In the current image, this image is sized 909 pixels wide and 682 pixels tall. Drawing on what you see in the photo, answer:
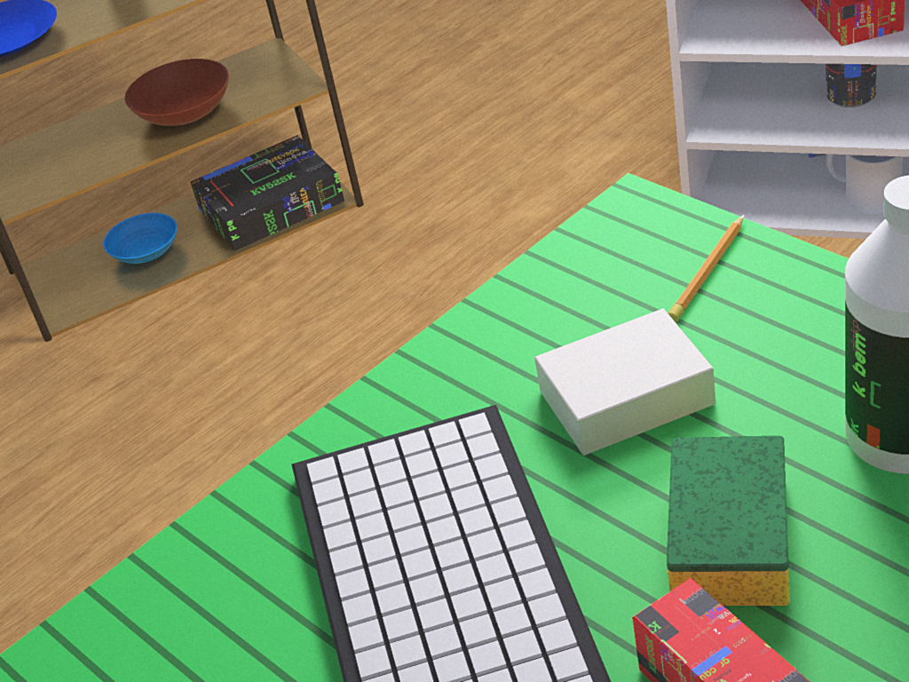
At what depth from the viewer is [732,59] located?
221.3 centimetres

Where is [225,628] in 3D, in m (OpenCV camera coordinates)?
(-0.128, 0.160, 0.864)

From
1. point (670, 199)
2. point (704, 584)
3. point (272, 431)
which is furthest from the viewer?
point (272, 431)

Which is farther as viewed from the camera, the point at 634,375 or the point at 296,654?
the point at 634,375

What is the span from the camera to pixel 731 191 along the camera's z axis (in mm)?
2473

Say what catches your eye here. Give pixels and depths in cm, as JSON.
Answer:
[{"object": "pencil", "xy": [705, 270], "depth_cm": 102.4}]

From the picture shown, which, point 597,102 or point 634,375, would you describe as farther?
point 597,102

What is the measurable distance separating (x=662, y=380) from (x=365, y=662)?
0.812 ft

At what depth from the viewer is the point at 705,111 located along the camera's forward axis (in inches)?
93.83

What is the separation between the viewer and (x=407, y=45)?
9.943ft

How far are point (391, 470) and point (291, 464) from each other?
6.6 cm

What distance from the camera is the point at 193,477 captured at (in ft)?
7.164

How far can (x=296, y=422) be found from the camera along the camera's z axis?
223.8cm

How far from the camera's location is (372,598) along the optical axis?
33.23 inches

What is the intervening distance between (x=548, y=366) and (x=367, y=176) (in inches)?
70.68

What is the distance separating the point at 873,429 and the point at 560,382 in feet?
0.605

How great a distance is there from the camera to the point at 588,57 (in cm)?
288.6

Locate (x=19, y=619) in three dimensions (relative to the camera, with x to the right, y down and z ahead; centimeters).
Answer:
(-56.8, 36.4, 202.9)
